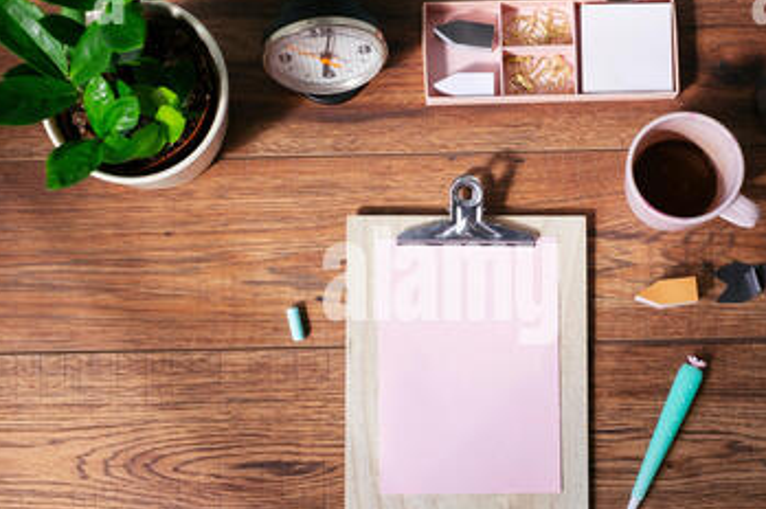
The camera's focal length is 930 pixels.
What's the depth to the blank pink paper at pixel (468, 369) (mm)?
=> About 764 millimeters.
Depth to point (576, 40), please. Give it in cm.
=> About 74.7 centimeters.
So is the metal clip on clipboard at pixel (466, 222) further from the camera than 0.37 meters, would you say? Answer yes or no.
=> Yes.
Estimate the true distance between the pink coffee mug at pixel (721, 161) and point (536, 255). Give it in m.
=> About 0.163 meters.
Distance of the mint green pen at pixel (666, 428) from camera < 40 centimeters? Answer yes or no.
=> No.
